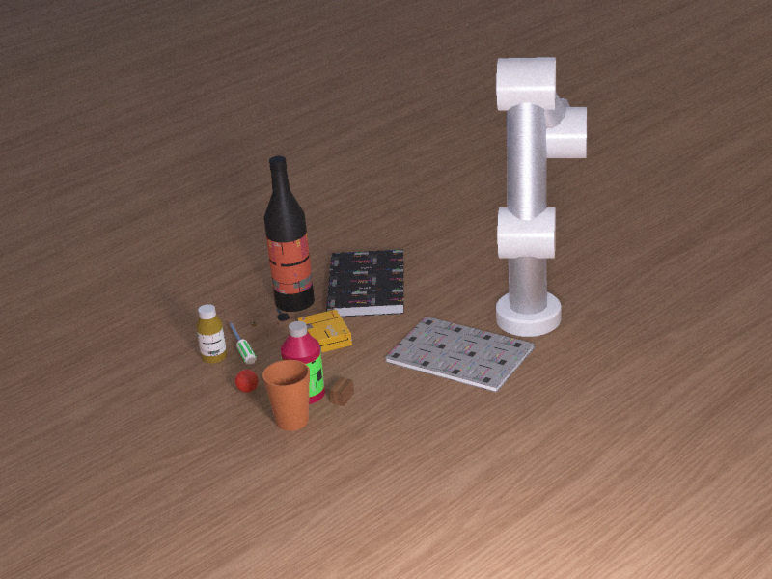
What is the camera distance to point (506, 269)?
2.639 m

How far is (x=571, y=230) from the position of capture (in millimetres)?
2758

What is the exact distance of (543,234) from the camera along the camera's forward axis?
7.648 feet

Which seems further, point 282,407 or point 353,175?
point 353,175

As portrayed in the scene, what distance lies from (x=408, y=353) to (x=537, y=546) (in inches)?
21.27

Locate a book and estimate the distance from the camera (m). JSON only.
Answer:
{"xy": [460, 353], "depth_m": 2.378}

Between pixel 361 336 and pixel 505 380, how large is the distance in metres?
0.302

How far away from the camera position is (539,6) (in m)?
3.933

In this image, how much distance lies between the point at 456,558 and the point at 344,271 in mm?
832

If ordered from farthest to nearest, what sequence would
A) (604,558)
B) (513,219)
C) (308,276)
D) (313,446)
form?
(308,276)
(513,219)
(313,446)
(604,558)

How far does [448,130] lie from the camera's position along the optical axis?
3.223 meters

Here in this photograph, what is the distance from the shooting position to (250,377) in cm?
231.7

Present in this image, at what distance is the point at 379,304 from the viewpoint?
252.0 cm

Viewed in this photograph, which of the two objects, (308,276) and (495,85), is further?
(495,85)

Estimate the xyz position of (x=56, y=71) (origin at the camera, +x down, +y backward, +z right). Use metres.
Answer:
(-0.605, -3.748, -0.917)

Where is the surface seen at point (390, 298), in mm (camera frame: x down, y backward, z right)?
(17, -2535, 8)

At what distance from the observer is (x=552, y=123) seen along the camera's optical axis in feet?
7.629

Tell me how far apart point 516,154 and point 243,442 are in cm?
67.6

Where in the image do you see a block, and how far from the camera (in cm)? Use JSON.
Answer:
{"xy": [342, 391], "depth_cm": 227.3}
